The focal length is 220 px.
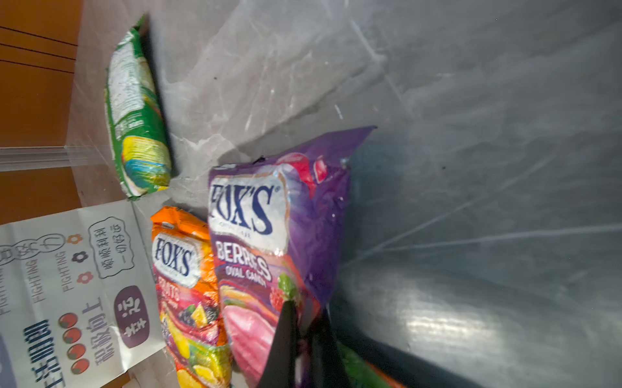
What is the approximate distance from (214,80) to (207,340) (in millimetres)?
192

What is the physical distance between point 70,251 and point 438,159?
0.39 m

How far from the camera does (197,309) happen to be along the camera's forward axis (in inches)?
6.94

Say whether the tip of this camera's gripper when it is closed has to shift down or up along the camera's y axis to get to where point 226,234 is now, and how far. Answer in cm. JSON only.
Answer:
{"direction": "up", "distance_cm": 2.6}

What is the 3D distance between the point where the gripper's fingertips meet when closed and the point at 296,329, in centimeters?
1.9

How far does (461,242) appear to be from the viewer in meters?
0.08

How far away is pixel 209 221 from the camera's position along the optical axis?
0.14 meters

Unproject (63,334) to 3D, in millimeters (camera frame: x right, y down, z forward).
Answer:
(-258, 148, 234)

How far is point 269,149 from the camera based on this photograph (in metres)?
0.14

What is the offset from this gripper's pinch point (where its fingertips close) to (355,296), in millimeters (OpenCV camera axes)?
(29, 4, 23)

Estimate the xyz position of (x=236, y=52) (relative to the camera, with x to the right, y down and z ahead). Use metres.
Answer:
(-0.044, -0.084, 0.143)

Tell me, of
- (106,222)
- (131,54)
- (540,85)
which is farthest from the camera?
(106,222)

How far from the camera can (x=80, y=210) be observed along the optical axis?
29.1 cm

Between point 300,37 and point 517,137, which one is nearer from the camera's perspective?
point 517,137

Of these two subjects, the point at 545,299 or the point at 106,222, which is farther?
the point at 106,222

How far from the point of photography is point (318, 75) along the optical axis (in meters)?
0.11

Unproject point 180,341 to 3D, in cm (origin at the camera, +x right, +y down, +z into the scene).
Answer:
(-11.3, 13.2, 20.0)

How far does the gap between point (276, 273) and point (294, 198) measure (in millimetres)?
35

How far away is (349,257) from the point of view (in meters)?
0.12

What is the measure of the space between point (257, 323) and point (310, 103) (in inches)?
4.36

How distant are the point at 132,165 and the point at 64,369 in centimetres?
22.0

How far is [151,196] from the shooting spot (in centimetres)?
27.6

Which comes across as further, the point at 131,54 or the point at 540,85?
the point at 131,54

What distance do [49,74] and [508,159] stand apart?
66.5 centimetres

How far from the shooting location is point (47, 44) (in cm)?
35.7

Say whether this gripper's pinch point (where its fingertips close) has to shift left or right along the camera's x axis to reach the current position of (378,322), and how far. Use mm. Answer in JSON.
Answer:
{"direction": "right", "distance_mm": 39}

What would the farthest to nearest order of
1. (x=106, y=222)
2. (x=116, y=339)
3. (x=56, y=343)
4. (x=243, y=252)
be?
1. (x=106, y=222)
2. (x=116, y=339)
3. (x=56, y=343)
4. (x=243, y=252)
